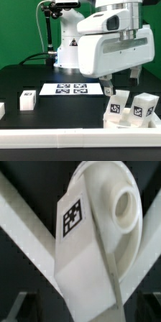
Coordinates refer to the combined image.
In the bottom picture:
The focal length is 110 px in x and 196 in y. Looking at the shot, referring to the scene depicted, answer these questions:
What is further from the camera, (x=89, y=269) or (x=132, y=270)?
(x=132, y=270)

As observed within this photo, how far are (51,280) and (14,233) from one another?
0.186 feet

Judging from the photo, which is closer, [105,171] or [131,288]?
[105,171]

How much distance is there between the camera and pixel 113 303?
0.087m

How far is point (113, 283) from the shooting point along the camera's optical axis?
126 mm

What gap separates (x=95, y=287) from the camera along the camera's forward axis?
83 millimetres

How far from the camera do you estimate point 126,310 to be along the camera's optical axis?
209mm

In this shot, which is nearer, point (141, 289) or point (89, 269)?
point (89, 269)

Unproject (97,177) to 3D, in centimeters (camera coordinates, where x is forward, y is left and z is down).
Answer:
(14.3, -2.0, -4.5)

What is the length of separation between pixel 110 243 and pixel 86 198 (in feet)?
0.266

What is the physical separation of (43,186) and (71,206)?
0.220 ft

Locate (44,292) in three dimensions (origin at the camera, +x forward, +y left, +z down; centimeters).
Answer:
(19.5, 6.3, 5.0)

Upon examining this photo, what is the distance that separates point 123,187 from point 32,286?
0.539 ft

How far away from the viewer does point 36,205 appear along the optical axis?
0.526 ft

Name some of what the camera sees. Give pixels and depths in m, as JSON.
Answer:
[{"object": "round socket", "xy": [126, 208], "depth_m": 0.155}, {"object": "black-and-white tag", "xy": [72, 217], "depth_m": 0.100}, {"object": "white leg block", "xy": [85, 261], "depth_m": 0.077}, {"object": "round white seat", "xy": [118, 229], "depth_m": 0.140}]

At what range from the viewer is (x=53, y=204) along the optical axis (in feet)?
0.527

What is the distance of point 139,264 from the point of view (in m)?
0.152

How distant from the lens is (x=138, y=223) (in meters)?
0.140
